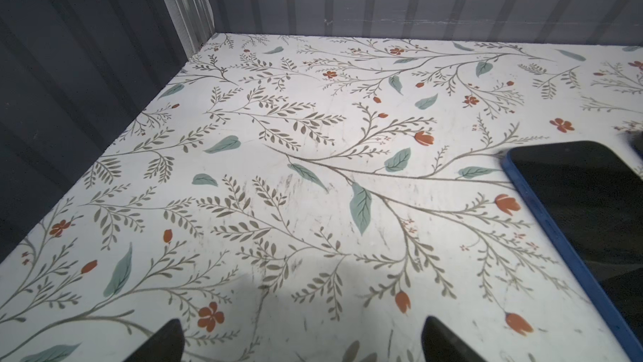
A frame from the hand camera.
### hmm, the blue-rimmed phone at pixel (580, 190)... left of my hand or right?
right

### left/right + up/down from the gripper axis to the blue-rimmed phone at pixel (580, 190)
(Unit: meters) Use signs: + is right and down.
[0.180, -0.021]

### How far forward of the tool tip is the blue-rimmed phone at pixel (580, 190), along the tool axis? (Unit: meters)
0.076

